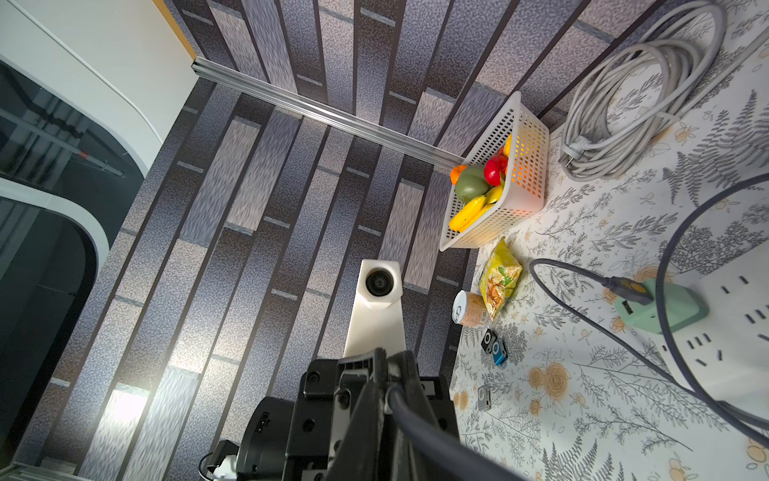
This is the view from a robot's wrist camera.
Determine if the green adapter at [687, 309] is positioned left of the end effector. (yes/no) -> No
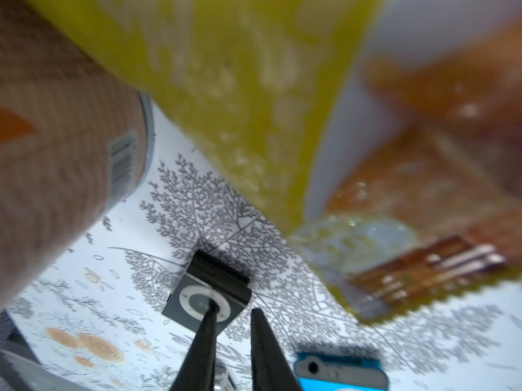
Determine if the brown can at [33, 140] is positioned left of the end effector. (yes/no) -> Yes
